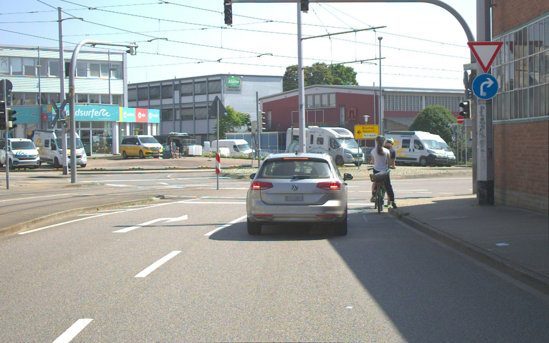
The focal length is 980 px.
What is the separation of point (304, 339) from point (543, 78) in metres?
13.3

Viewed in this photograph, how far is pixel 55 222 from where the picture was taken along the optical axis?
2090 cm

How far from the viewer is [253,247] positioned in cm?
1547

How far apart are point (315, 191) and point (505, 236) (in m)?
3.24

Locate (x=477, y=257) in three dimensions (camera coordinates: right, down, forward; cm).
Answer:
(294, 128, 1407)

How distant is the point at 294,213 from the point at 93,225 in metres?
5.15

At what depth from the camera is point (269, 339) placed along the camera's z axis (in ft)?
26.3

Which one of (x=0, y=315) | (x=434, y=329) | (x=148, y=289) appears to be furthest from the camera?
(x=148, y=289)

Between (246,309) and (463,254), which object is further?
(463,254)

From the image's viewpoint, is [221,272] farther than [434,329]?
Yes

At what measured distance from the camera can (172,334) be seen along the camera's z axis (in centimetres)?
808

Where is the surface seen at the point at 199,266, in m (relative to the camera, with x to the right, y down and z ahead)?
(-0.97, 1.29, 12.86)

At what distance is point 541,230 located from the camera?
16.3 meters

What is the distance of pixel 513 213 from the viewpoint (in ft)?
66.2

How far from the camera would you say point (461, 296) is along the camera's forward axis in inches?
403

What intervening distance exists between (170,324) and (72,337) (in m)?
1.06

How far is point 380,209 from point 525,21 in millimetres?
5915

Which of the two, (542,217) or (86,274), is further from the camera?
(542,217)

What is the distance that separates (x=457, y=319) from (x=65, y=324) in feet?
11.4

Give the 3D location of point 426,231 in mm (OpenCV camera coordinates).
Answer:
(2901, 1193, 18464)

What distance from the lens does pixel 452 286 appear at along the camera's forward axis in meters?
11.0

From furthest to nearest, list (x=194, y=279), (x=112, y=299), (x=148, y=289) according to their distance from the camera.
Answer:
(x=194, y=279) → (x=148, y=289) → (x=112, y=299)

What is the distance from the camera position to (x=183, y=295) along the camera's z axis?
10.3 m
